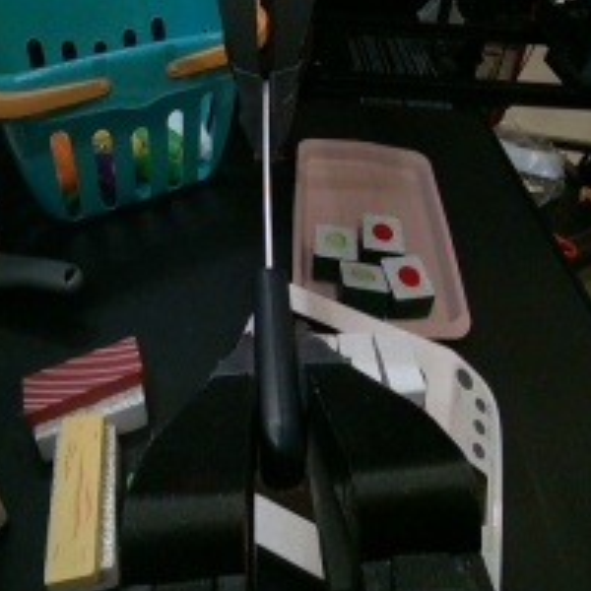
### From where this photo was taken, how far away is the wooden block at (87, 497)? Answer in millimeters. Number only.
231

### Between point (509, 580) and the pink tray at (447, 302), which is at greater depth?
pink tray at (447, 302)

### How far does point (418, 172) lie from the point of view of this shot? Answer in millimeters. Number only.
479

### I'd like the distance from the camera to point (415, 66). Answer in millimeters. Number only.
612

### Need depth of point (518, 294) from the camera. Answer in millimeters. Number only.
400

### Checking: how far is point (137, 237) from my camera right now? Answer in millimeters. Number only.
384

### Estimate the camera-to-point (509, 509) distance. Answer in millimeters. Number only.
295

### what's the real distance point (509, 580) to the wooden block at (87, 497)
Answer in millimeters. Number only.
235

